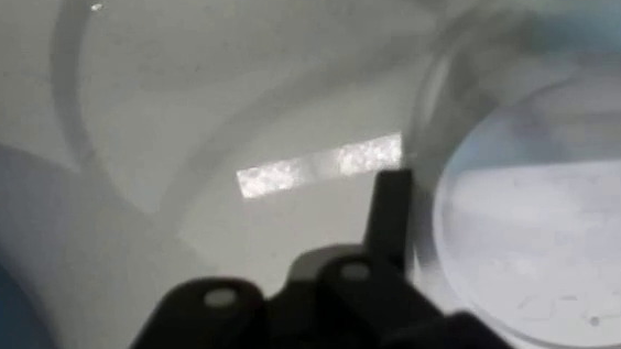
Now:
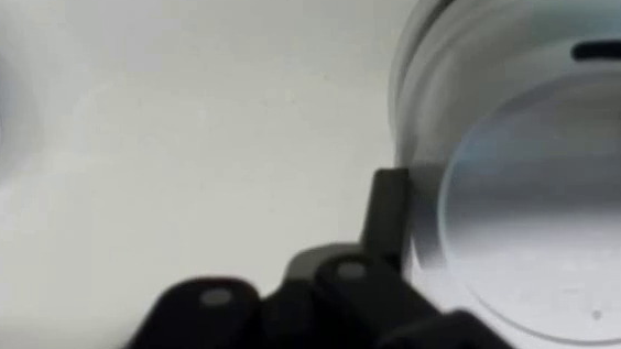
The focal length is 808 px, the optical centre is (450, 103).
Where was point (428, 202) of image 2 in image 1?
moved
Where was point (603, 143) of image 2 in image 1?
moved
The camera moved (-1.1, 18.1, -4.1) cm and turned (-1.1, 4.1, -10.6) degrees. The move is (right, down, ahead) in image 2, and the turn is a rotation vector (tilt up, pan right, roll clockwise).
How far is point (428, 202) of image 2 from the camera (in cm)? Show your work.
Match in image 1: it moved, so can't triangulate
Estimated depth ≈ 15.1 cm
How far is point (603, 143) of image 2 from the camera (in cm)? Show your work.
Match in image 1: it moved, so can't triangulate
Estimated depth ≈ 14.4 cm
